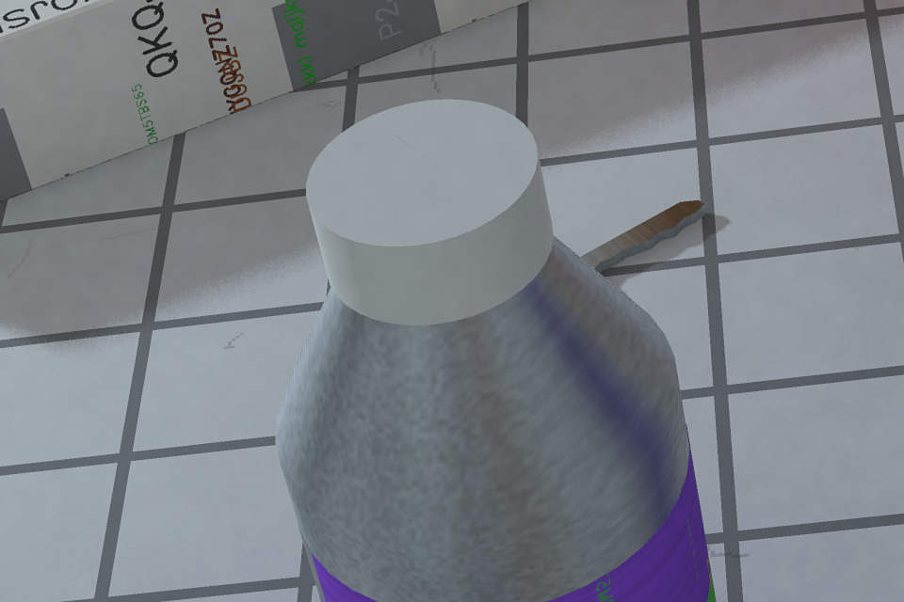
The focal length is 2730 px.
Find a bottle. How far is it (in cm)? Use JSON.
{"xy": [478, 387], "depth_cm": 34.8}
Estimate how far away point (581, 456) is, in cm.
35.2
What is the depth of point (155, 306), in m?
0.547
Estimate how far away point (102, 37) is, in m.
0.569
